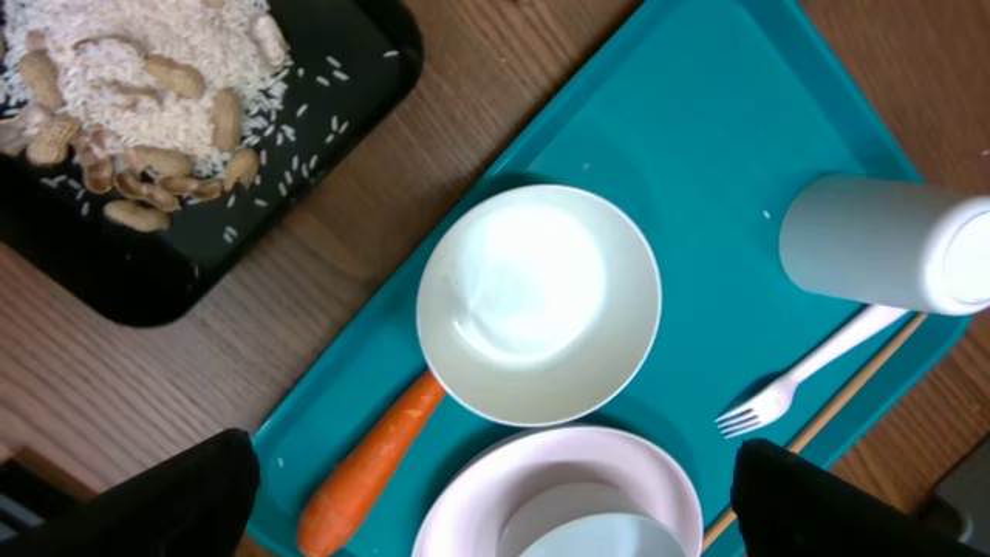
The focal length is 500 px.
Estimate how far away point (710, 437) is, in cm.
33.0
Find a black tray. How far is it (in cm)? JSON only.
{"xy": [143, 276], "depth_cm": 25.0}
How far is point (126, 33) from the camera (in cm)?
21.8
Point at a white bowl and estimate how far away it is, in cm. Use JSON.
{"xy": [537, 304], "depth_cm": 28.5}
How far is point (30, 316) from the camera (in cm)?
24.9
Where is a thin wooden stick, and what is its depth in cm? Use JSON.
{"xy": [863, 373], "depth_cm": 33.4}
